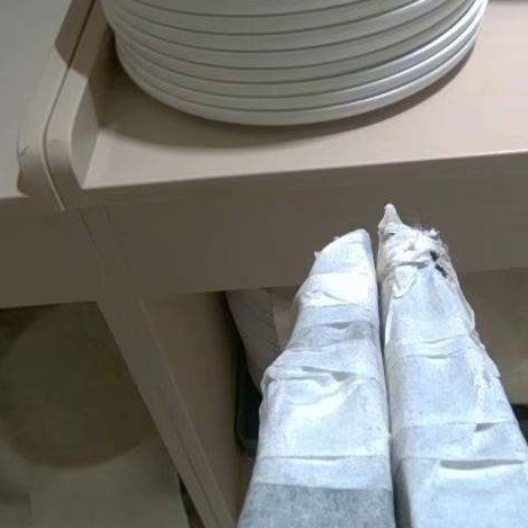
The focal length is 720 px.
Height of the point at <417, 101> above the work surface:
0.0 inches
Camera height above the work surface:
9.9 inches
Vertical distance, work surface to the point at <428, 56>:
1.1 inches
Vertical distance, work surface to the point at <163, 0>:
3.1 inches
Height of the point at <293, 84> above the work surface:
1.3 inches
